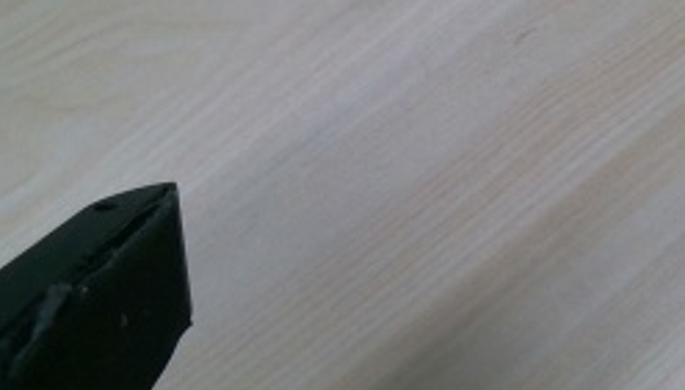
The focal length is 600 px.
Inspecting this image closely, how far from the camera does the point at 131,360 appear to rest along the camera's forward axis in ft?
0.26

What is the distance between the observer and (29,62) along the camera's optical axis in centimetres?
19.1

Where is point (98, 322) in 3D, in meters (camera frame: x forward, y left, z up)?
(0.073, 0.027, -0.014)

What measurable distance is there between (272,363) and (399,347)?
33mm

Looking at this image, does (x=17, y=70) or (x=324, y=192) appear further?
(x=17, y=70)

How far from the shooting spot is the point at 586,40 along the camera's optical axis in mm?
174

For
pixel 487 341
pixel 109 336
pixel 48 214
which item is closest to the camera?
pixel 109 336

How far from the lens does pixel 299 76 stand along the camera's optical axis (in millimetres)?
180

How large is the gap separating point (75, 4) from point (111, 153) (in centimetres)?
5.2

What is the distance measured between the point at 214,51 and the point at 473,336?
112mm

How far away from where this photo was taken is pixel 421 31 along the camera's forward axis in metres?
0.18

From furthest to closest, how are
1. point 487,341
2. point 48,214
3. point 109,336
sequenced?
point 48,214
point 487,341
point 109,336

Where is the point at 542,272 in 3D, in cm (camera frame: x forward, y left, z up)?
(15.7, -5.4, -2.1)

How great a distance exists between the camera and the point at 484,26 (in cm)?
17.8

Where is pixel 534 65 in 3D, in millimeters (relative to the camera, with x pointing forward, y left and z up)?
(173, -58, 39)

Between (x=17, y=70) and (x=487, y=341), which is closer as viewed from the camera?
(x=487, y=341)

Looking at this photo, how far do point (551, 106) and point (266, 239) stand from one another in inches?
3.53

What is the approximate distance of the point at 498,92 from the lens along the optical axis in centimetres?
17.2

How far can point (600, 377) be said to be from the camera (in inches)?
5.84

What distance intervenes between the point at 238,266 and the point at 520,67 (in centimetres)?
9.9

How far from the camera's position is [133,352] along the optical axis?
0.08 m

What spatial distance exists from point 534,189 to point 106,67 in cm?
13.1
